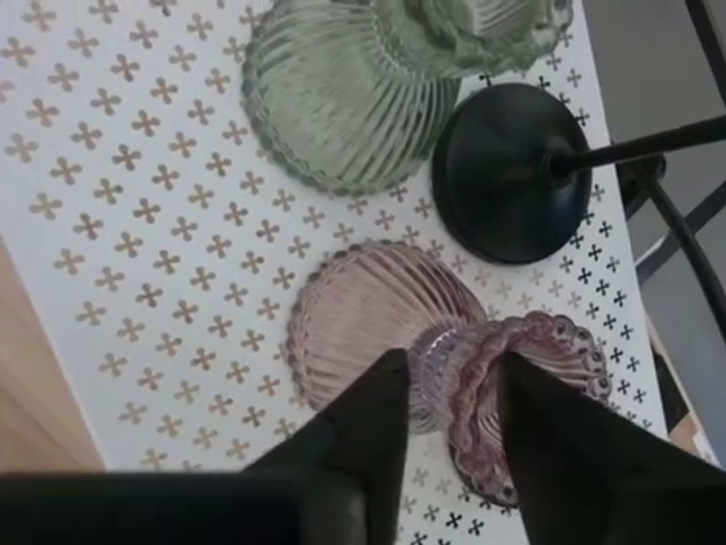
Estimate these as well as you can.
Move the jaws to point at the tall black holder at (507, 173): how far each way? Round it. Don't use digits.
Right three centimetres, then up three centimetres
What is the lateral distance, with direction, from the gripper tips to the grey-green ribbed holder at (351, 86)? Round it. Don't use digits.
Left three centimetres
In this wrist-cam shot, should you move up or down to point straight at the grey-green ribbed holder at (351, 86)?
Up
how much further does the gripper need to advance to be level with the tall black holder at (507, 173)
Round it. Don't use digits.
Nine centimetres
